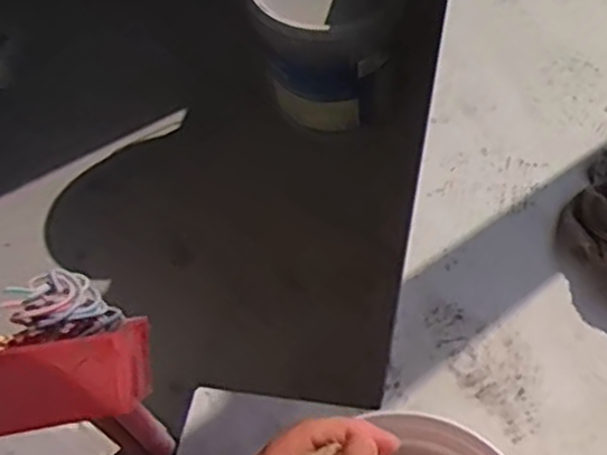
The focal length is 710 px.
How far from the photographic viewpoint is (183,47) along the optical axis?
168.4 cm

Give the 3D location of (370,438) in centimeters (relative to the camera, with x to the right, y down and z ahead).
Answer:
(3.3, 9.8, 34.8)

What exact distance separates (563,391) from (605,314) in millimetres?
104

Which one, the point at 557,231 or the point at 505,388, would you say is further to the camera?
the point at 557,231

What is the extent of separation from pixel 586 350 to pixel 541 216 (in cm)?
16.0

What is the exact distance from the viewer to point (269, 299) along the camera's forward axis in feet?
5.101

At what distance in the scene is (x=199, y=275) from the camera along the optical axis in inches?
60.44

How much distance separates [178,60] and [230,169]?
0.326 meters

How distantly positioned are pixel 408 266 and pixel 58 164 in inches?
41.86

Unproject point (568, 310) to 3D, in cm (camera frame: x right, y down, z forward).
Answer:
(27.7, 8.8, 72.3)

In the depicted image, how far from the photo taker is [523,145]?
83.3cm

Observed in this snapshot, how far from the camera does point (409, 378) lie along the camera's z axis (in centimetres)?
71.5

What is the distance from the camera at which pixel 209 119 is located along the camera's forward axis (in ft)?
5.461

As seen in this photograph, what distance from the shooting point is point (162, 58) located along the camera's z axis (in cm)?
169.2

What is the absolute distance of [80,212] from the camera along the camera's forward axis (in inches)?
61.57

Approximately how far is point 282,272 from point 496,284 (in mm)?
841

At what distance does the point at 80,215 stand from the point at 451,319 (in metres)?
1.022

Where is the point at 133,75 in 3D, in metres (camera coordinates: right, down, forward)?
(-0.380, -0.356, 1.703)

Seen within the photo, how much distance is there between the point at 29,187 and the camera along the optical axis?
63.16 inches
